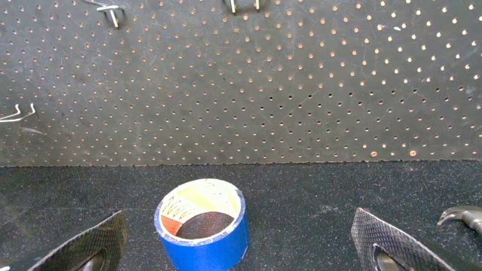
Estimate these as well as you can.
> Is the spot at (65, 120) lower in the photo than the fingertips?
no
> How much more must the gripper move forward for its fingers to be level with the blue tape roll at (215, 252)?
0.071 metres
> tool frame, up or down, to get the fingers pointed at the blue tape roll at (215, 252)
down
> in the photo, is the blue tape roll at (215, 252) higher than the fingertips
no
